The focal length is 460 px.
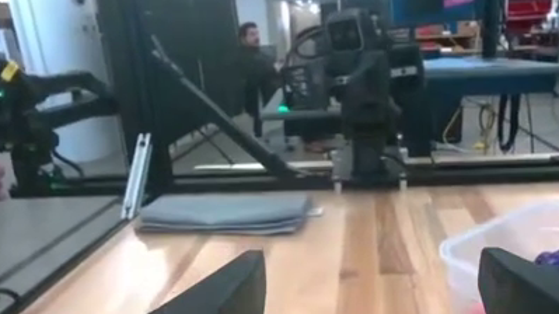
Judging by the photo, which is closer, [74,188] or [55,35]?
[74,188]

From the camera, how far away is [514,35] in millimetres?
4646

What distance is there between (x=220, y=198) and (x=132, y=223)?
13.5 cm

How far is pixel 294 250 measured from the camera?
0.557 m

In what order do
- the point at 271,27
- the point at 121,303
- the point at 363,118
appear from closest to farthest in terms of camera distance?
the point at 121,303 < the point at 363,118 < the point at 271,27

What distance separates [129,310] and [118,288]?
0.054 metres

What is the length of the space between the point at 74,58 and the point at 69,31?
20.4 cm

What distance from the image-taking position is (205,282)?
0.285 ft

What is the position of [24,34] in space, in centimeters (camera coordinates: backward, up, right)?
(-379.5, 93.5, -194.7)

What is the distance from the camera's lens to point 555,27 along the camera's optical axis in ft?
14.783

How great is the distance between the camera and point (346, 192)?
29.03 inches

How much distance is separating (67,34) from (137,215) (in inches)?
142.23

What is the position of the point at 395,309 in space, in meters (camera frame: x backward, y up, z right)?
(-0.416, -0.145, 0.111)

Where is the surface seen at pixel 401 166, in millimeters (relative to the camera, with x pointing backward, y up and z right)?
(-758, -16, 208)

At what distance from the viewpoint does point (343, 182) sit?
745 mm

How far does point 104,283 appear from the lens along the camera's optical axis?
0.521 m

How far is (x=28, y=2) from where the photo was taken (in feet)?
12.381

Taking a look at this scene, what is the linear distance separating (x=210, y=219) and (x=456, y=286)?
0.382 metres

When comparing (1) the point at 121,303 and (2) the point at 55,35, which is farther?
(2) the point at 55,35

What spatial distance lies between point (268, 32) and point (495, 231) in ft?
14.313

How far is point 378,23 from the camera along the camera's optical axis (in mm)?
601

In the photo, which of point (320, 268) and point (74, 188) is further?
point (74, 188)

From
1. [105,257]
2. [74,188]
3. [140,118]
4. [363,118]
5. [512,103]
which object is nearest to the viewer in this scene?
[105,257]
